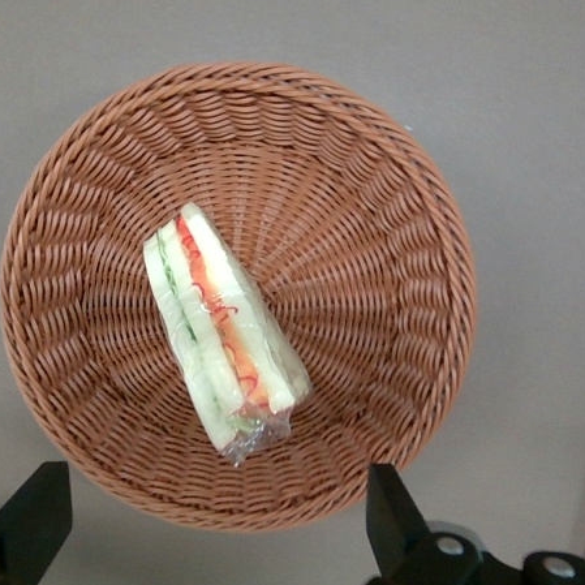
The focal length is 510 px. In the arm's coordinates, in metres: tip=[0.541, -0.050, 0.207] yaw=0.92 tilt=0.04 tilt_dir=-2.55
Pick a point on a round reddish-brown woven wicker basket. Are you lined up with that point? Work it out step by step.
Round reddish-brown woven wicker basket: at (387, 224)
Going straight down, the gripper lands at: (240, 390)
Offset right in the image ≈ 0.091 m
Offset up in the image ≈ 0.080 m
Image right, in the arm's axes = (cos(yaw), sin(yaw)) = (cos(0.92), sin(0.92)) = (0.606, 0.796)
Image up, in the arm's axes = (-sin(yaw), cos(yaw)) = (-0.796, 0.606)
Move = offset right × image right + offset up × image up = 0.091 × (0.606, 0.796) + 0.080 × (-0.796, 0.606) = (-0.009, 0.121) m
Target = tip + move = (0.541, -0.050) + (-0.009, 0.121) = (0.532, 0.071) m
Distance to move = √((-0.009)² + 0.121²) = 0.121 m
Lined up (within 0.02 m)? 0.121 ≥ 0.02, so no
